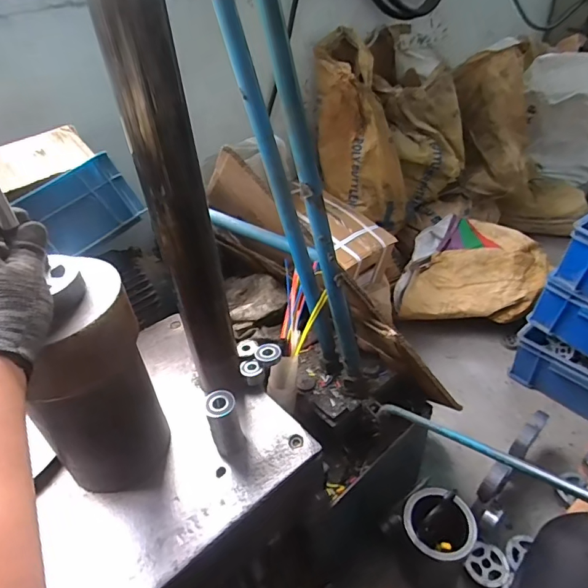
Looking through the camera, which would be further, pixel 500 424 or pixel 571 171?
pixel 571 171

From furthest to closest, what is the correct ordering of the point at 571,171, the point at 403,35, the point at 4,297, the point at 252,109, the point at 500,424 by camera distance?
the point at 571,171, the point at 403,35, the point at 500,424, the point at 252,109, the point at 4,297

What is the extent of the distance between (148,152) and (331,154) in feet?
3.279

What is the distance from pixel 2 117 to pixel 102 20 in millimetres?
668

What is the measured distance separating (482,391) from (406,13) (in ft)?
4.272

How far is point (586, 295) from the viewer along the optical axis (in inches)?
38.97

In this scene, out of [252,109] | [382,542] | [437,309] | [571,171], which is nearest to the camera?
[252,109]

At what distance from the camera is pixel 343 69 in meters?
1.213

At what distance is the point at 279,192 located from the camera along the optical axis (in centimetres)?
61.2

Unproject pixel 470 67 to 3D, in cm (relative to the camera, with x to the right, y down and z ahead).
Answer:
(58.5, -75.1, 147.0)

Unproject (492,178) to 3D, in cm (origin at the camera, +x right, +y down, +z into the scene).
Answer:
(70.0, -40.6, 155.9)

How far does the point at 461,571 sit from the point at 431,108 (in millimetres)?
1240

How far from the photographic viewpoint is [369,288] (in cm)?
120.8

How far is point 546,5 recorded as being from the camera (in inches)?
88.91

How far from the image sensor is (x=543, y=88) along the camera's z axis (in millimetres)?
1625

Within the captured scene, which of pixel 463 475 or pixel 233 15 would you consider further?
pixel 463 475

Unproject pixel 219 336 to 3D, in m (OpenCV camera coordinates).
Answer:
(-0.099, 0.056, 0.585)

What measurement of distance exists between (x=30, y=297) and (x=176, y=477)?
321 mm

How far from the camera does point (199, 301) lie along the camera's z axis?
54.3cm

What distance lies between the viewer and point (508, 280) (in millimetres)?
1326

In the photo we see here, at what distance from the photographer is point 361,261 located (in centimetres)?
108.5

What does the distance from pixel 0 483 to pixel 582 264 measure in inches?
42.74

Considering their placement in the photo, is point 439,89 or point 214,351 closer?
point 214,351
